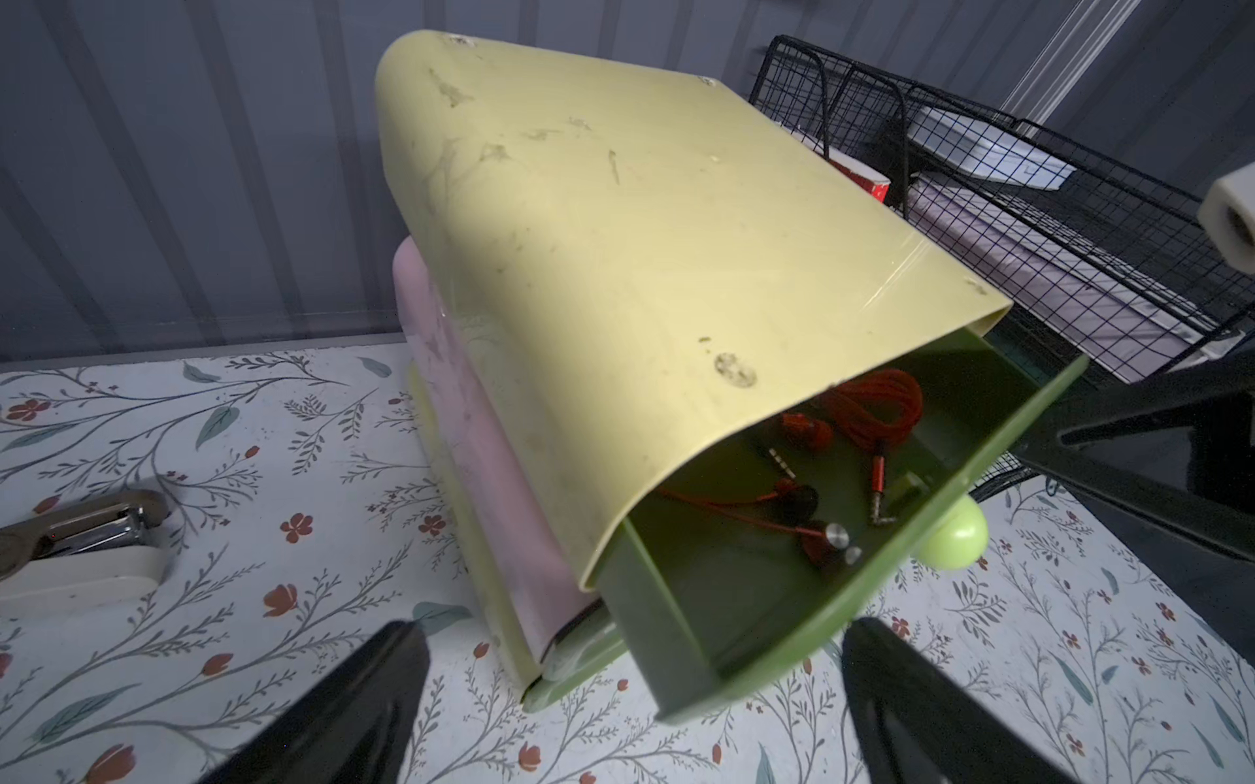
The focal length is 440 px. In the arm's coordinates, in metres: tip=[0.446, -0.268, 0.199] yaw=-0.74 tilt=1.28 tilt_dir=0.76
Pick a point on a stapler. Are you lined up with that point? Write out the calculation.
Stapler: at (106, 573)
Going straight down, the gripper lands at: (626, 641)
Gap right in the picture ~ -0.215 m
Gap up in the picture ~ 0.060 m
Picture right, in the arm's axes = (cos(yaw), sin(yaw)) = (cos(-0.74), sin(-0.74)) = (0.738, -0.674)
Picture up, in the arm's axes = (-sin(yaw), cos(yaw)) = (0.674, 0.738)
Move = gap right * picture right + gap up * picture up = -0.215 * (0.738, -0.674) + 0.060 * (0.674, 0.738) = (-0.118, 0.189) m
Goal = tip + move = (0.446, -0.268) + (-0.118, 0.189) = (0.328, -0.079) m
Distance to move = sqrt((-0.118)**2 + 0.189**2) = 0.223 m
Lined up (within 0.02 m)? 0.223 >= 0.02, so no
